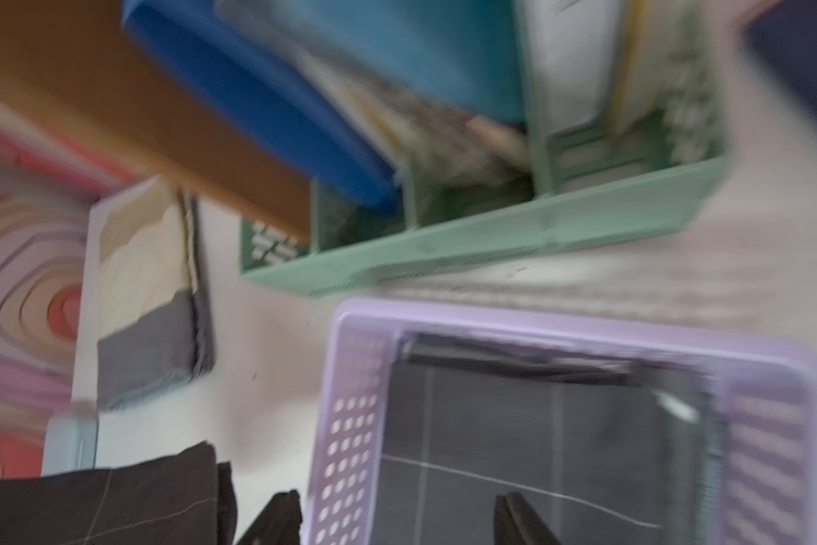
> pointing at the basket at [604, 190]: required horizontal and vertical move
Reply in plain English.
10.1 centimetres to the right and 5.9 centimetres up, then it's aligned.
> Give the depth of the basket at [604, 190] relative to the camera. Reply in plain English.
The camera is 18.4 centimetres from the basket at [604, 190].
